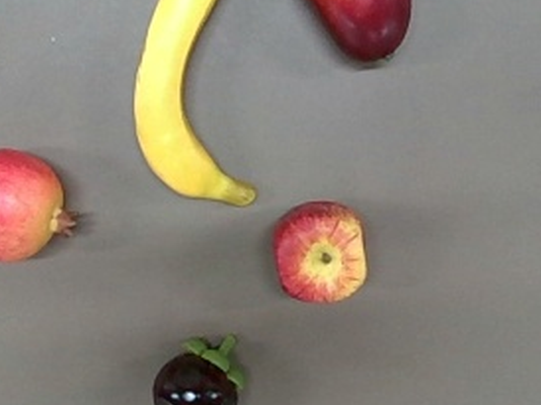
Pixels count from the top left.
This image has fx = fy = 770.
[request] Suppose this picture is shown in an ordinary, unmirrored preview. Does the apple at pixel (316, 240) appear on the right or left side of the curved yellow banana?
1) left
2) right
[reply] 2
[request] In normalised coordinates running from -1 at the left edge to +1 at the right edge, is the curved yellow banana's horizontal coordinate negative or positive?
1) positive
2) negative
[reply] 2
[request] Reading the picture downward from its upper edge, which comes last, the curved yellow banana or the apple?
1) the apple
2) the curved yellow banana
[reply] 1
